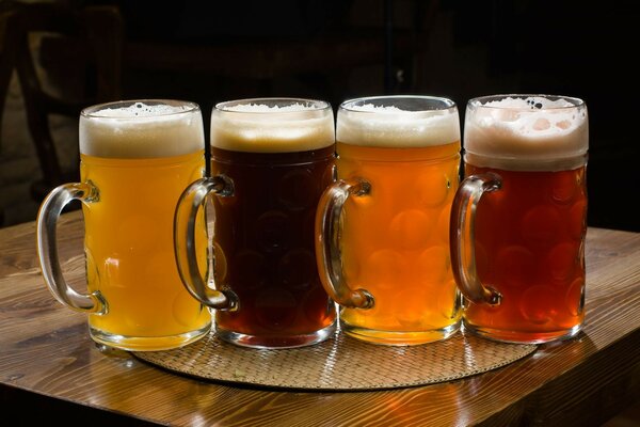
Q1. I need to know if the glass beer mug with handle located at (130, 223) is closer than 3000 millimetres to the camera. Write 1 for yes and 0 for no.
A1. 1

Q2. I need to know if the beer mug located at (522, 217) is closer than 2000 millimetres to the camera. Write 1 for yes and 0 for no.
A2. 1

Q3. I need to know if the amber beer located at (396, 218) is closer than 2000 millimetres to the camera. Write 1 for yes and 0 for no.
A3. 1

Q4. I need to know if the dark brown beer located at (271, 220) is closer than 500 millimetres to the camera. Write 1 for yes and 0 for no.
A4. 0

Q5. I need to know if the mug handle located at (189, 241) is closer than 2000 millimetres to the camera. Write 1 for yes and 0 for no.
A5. 1

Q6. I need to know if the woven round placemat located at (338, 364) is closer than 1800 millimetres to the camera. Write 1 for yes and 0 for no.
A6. 1

